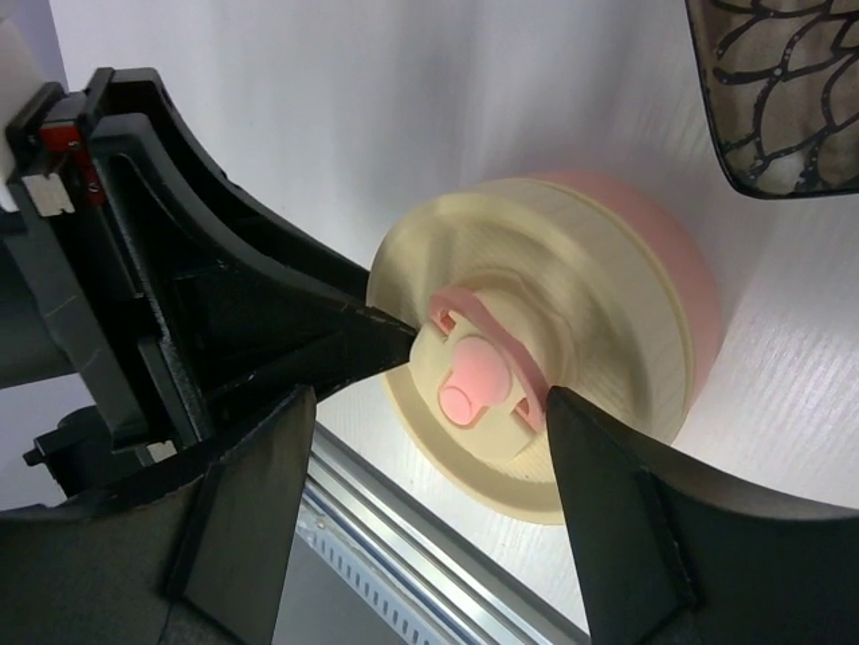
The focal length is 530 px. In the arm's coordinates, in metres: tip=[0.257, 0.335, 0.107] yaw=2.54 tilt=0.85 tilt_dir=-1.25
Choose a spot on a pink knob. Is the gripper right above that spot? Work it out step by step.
Pink knob: at (473, 383)
Going straight down, the gripper lands at: (483, 365)
Error right in the image ~ -0.006 m
Error up in the image ~ -0.009 m
Image right, in the arm's axes = (cos(yaw), sin(yaw)) = (cos(2.54), sin(2.54)) = (-0.824, 0.566)
Image up, in the arm's axes = (-sin(yaw), cos(yaw)) = (-0.566, -0.824)
Move = error right * image right + error up * image up = -0.006 * (-0.824, 0.566) + (-0.009) * (-0.566, -0.824) = (0.010, 0.004) m
Target = tip + move = (0.257, 0.335) + (0.010, 0.004) = (0.267, 0.339) m
Distance to move = sqrt(0.010**2 + 0.004**2) = 0.011 m
Lined up (within 0.02 m)? 0.011 < 0.02, so yes
